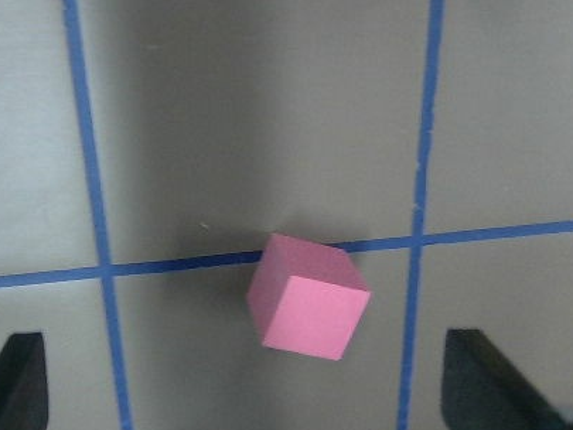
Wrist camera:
### Can I get the width of the pink cube near [309, 296]? Round it. Say it as you would aloud.
Three inches

### How far does the camera sit from the pink cube near [309, 296]? Round it. Say it as you would aloud.
Seventeen inches

